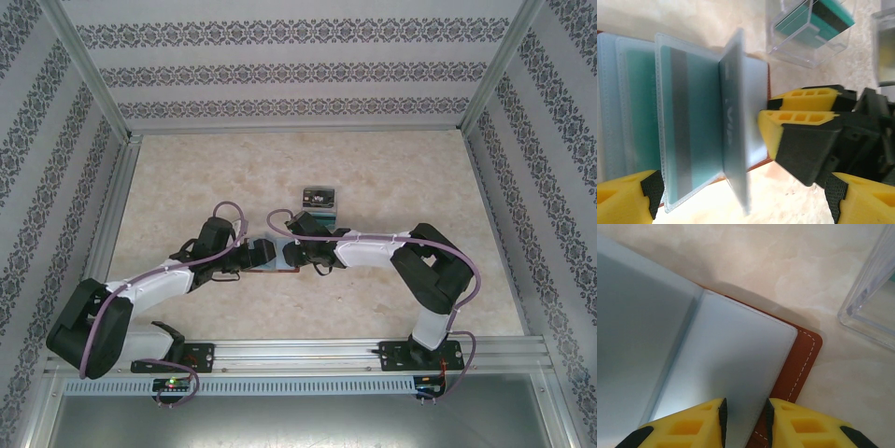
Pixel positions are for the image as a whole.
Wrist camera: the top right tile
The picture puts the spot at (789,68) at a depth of 0.224 m.
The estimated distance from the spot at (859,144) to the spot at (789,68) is 0.134 m.
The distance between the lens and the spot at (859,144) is 0.115 m.
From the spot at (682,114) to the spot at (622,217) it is 0.064 m.
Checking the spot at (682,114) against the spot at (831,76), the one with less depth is the spot at (682,114).
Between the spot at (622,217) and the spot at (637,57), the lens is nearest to the spot at (622,217).
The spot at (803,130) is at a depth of 0.122 m.
